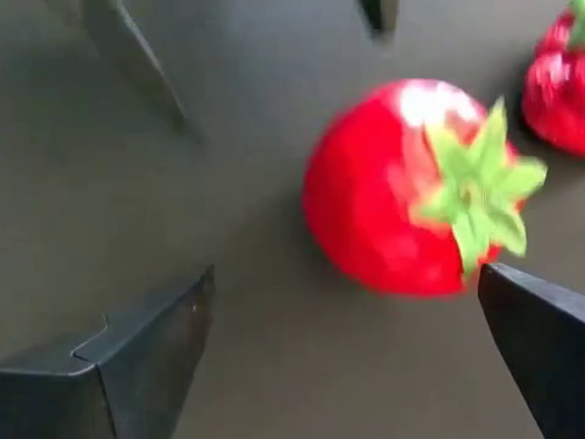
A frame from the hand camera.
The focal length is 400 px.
extra depth of the point at (564, 121) over the point at (457, 121): 0.057 m
the point at (180, 42) depth from viewpoint: 0.159 m
more distant: the point at (137, 398) or the point at (402, 121): the point at (402, 121)
